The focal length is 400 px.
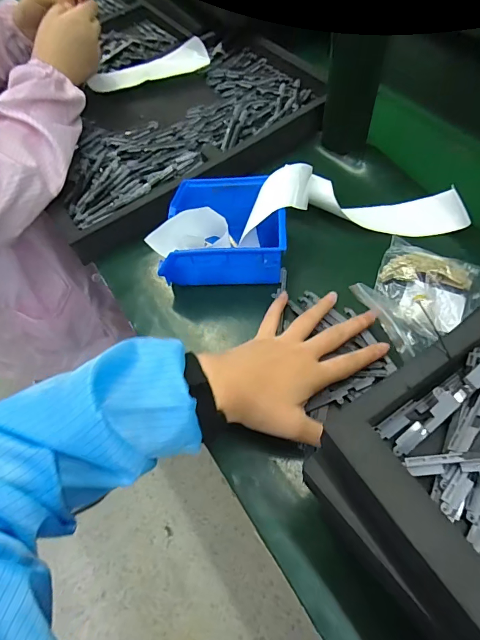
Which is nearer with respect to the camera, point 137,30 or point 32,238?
point 32,238

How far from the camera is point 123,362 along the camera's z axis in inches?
10.86

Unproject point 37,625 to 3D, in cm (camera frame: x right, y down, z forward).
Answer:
(-10.2, 15.4, 20.0)

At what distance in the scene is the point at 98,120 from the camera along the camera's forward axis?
603 millimetres

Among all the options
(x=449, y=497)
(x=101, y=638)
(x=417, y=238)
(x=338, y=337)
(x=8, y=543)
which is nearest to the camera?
(x=449, y=497)

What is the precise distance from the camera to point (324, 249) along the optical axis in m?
0.485

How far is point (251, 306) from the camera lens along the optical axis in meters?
0.474

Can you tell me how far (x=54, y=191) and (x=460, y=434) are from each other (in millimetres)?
488

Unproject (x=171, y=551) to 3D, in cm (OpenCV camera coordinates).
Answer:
(-16.6, 56.5, 96.7)

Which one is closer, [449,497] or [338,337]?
[449,497]

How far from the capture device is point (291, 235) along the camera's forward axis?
48.4cm

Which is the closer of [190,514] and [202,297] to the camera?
[202,297]

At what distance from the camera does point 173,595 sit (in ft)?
3.019

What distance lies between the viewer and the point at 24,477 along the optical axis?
0.229 m

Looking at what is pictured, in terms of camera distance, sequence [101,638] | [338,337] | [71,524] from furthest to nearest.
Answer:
[101,638] → [338,337] → [71,524]

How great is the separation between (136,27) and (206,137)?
0.380 m

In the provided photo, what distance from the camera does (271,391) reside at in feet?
1.058

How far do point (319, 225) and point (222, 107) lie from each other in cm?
25.7

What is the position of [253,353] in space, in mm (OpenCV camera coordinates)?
(11, 29, 341)

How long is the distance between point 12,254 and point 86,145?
0.203 m

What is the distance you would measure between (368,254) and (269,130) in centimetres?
22.4

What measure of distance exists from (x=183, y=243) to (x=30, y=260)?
1.086 ft

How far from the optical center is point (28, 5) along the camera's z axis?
574 millimetres
